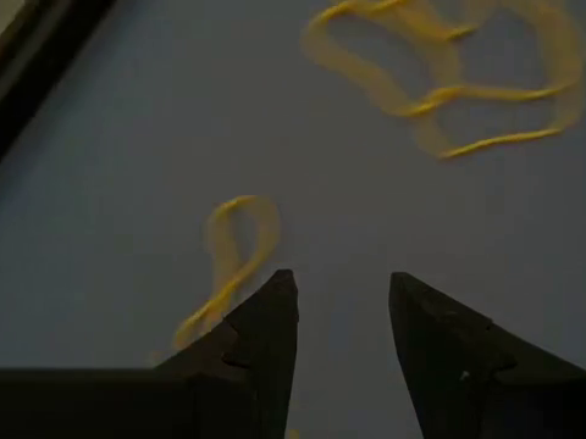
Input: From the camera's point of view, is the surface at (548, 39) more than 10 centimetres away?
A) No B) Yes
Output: B
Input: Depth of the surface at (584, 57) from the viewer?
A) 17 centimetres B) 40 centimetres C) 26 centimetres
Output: A
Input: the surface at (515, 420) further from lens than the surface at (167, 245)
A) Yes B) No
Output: B
